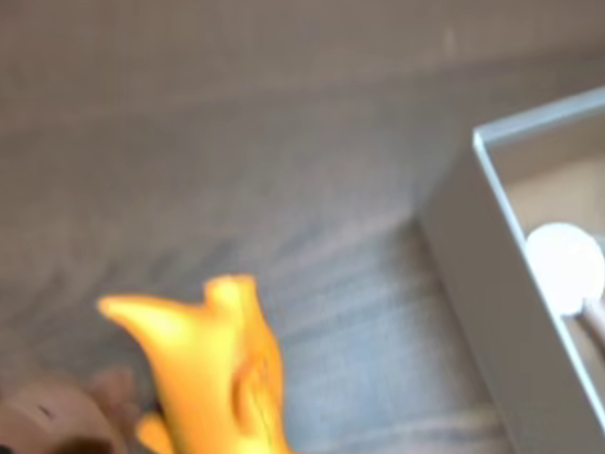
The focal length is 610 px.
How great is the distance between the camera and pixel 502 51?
1.318 feet

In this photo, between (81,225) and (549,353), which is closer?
(549,353)

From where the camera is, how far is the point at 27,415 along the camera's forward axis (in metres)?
0.222

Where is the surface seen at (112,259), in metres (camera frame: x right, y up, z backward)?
(-0.104, -0.018, -0.340)

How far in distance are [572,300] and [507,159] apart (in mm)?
92

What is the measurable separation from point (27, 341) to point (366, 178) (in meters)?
0.208

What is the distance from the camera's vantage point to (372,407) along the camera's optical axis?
0.323m

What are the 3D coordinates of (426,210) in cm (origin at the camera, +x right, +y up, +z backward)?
(6.9, 0.9, -33.9)

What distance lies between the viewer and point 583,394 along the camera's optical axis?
23.2 cm

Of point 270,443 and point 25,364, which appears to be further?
point 25,364

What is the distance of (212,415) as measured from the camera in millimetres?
258

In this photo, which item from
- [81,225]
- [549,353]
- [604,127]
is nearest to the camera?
[549,353]

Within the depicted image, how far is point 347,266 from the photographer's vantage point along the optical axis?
0.348 meters

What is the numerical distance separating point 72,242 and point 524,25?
31.7cm

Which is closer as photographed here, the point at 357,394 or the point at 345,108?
the point at 357,394

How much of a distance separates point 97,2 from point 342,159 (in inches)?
7.20

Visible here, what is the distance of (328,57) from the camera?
0.393 metres

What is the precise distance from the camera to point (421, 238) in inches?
14.03

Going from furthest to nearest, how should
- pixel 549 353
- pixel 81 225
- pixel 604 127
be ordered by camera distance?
pixel 81 225 → pixel 604 127 → pixel 549 353

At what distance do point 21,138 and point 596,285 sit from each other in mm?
338

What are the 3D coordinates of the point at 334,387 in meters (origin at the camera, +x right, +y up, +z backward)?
(0.017, -0.086, -0.325)

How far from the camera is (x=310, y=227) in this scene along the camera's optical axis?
35.4 cm

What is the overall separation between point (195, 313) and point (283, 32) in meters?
0.204
